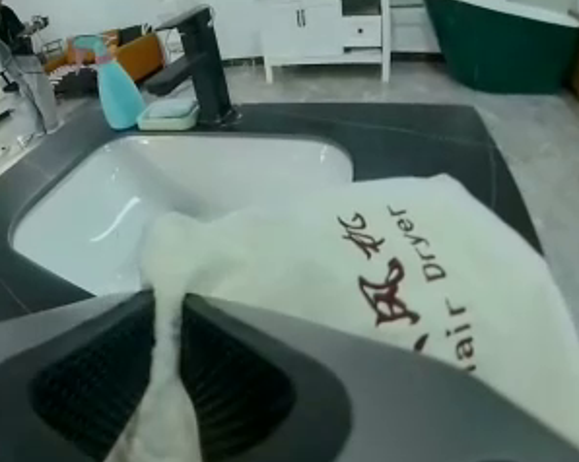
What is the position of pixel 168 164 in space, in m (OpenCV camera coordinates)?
(-0.200, -0.110, 0.458)

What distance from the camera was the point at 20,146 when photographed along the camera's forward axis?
1985 millimetres

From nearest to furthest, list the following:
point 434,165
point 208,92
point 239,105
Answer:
point 434,165, point 208,92, point 239,105

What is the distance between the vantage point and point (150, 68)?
2.580 m

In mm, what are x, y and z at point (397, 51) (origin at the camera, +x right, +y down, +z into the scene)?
(1031, -1446, 2343)

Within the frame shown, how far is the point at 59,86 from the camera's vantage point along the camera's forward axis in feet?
8.449

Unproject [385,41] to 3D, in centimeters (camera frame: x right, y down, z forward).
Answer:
(77.9, -127.1, 191.9)

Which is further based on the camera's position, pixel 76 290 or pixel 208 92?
pixel 208 92

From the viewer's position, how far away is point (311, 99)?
202.8 cm

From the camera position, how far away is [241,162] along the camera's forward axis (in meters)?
0.429

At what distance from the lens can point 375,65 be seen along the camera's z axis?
2361 mm

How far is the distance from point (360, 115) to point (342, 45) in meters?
1.968

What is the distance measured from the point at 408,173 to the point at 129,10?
353.3 cm

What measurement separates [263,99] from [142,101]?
1809 millimetres

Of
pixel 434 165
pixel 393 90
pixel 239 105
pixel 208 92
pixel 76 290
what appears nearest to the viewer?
pixel 76 290

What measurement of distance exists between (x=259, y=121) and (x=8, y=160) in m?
2.874

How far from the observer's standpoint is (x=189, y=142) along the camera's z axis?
43.7 centimetres

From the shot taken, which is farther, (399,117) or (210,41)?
(399,117)

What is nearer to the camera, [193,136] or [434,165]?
[434,165]

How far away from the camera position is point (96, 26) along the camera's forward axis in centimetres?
245.1

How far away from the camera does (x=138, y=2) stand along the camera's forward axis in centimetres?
222.5

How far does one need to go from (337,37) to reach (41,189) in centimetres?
221.9

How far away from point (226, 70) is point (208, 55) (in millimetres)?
2664
